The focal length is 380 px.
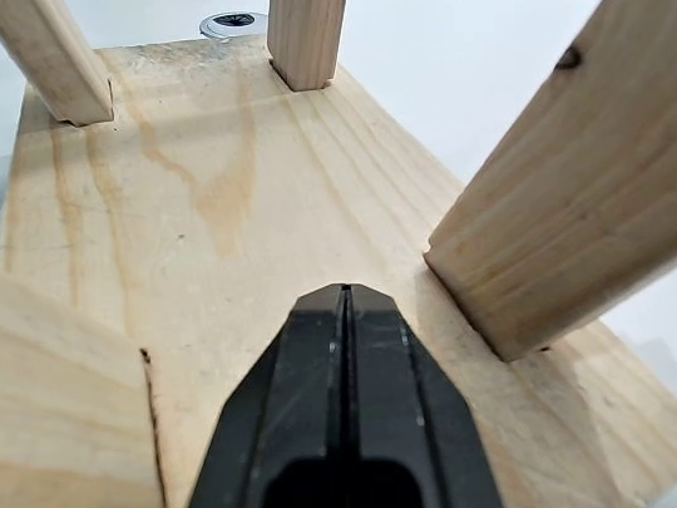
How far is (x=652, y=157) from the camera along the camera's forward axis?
73mm

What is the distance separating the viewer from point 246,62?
0.215 meters

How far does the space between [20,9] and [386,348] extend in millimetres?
165

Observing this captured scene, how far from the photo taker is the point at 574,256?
0.085 meters

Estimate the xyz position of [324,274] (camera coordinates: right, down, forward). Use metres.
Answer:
(-0.004, 0.006, 0.118)

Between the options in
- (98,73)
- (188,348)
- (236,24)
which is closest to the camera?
(188,348)

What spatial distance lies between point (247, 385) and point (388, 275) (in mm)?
65

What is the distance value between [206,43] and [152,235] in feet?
0.517

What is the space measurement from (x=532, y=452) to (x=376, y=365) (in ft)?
0.157

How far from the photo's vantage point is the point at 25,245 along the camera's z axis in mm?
117

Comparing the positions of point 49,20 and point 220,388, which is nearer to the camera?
point 220,388

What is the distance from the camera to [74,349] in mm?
75

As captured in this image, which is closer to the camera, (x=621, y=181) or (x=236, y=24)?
(x=621, y=181)

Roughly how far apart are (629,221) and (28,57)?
19.2 centimetres

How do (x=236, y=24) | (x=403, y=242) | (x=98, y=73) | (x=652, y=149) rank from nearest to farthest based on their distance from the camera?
1. (x=652, y=149)
2. (x=403, y=242)
3. (x=98, y=73)
4. (x=236, y=24)

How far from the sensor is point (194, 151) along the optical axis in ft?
0.514

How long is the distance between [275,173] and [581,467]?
0.429 feet

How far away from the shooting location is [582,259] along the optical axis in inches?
3.30

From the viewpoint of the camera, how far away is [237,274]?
0.115m

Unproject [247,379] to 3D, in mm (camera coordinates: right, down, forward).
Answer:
(-16, 22, 65)

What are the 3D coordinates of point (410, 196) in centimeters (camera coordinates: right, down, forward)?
(2.8, -2.2, 14.7)

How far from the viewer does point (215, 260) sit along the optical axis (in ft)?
0.388

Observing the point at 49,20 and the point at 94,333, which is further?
the point at 49,20
